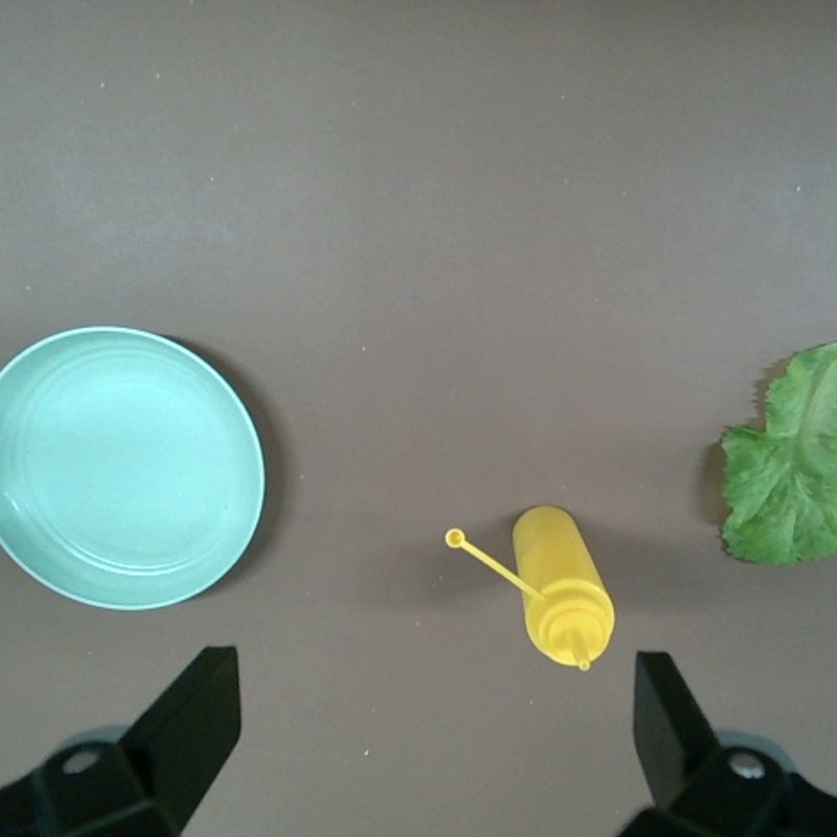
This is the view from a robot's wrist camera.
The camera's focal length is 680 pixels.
Of the leaf @ (799, 478) and the yellow squeeze bottle @ (571, 611), the object located closer to the end-effector's fingertips is the yellow squeeze bottle.
To align with the gripper, the mint-green plate @ (121, 475) must be shifted in the image frame to the right.
For the yellow squeeze bottle @ (571, 611) versus the mint-green plate @ (121, 475) in the camera frame, the vertical direction is down.
